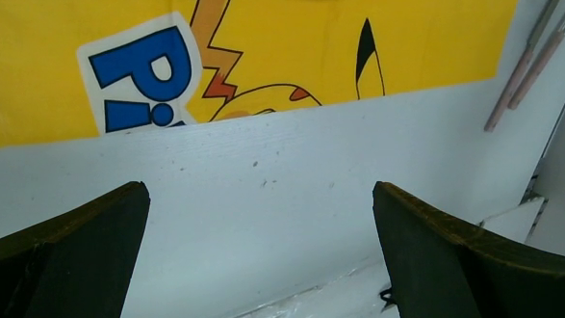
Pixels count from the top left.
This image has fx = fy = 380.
Relative to the jaws, the side-to-side position of the yellow cartoon cloth located at (112, 21) is 9.9 cm left.
The yellow cartoon cloth located at (112, 21) lies ahead of the gripper tips, along the gripper axis, by 13.6 cm.
